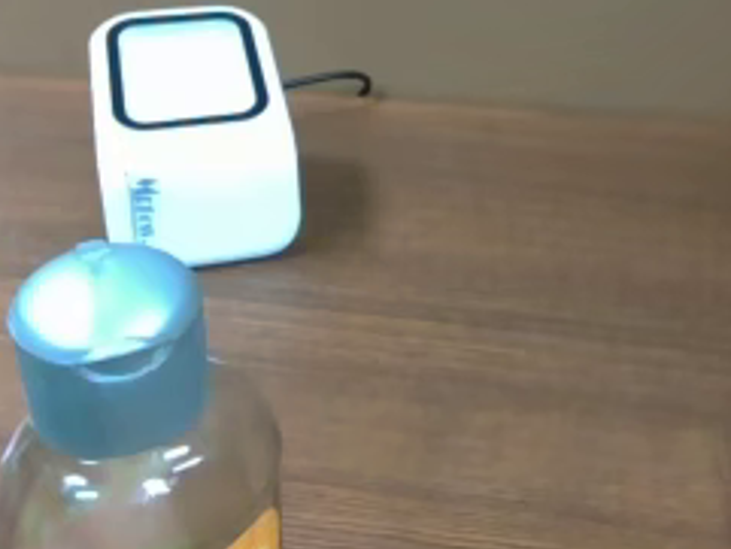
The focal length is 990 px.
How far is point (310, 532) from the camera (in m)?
0.324
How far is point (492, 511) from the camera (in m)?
0.333
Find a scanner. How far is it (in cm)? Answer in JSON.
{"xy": [195, 138], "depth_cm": 45.0}
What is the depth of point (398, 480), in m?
0.344
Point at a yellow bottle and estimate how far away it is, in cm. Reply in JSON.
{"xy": [141, 486], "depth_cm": 16.3}
